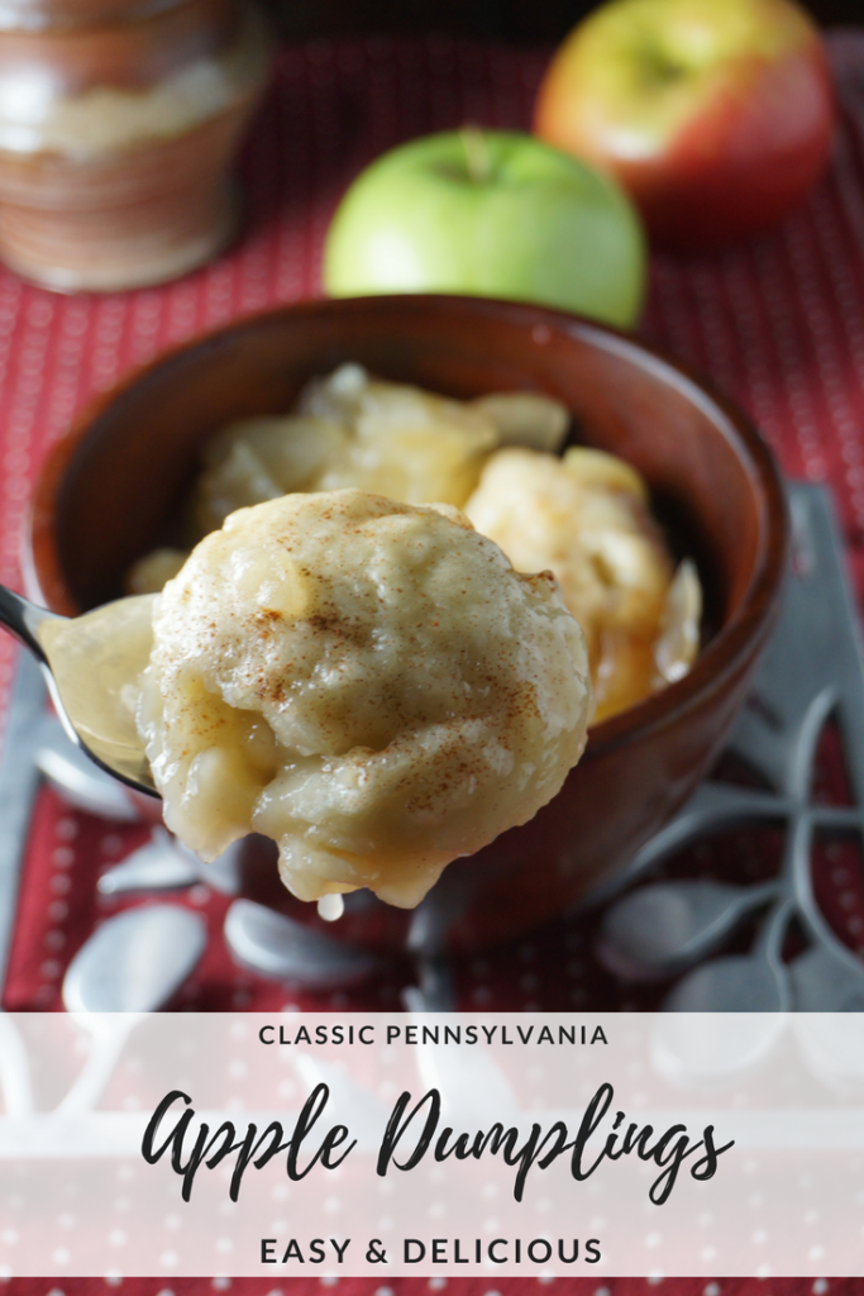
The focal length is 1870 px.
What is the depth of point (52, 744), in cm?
39.2
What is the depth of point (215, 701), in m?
0.286
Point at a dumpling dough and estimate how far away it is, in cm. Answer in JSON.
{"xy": [361, 692], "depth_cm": 28.2}
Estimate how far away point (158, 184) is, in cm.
51.6
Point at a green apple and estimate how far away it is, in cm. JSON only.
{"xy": [490, 225], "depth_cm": 47.5}
